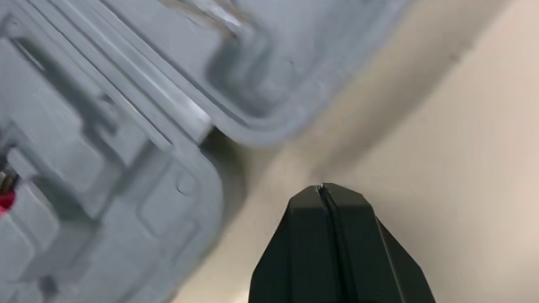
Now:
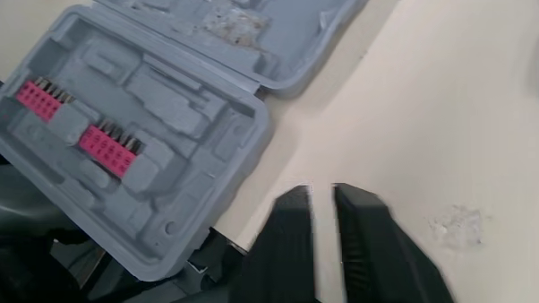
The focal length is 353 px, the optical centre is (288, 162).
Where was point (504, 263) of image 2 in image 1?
out of view
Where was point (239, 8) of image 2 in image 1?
out of view
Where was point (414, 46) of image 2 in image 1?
out of view
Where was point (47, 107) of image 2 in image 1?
out of view
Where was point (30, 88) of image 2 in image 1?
out of view
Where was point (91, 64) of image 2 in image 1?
out of view
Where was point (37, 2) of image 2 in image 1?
out of view
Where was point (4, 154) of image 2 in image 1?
out of view
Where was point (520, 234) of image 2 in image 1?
out of view
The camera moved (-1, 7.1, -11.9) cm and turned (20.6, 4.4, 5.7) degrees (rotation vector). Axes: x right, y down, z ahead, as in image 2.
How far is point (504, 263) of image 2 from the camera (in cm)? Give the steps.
Same point in image 1: out of view, so can't triangulate
Depth ≈ 17.2 cm
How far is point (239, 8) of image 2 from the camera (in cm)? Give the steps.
Same point in image 1: out of view, so can't triangulate
Depth ≈ 24.5 cm
